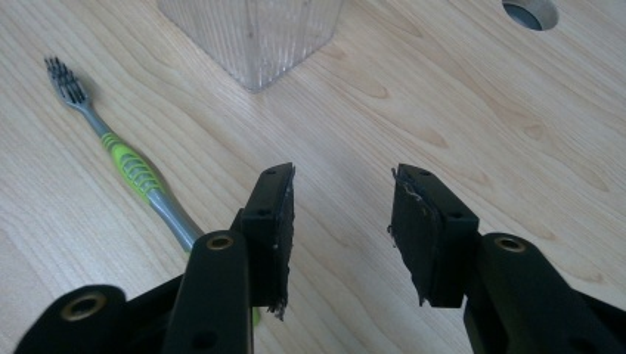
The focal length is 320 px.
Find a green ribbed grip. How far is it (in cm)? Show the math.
Pixel: (138, 173)
Edge pixels: (121, 173), (141, 158)
Size in pixels = √((141 − 121)² + (173 − 158)²) = 25 px
Real size ≈ 1.2 cm
Depth = focal length × real size ÷ size in pixels = 320 × 1.2 ÷ 25 = 15.4 cm
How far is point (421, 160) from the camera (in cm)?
20.2
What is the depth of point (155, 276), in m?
0.159
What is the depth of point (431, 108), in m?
0.217
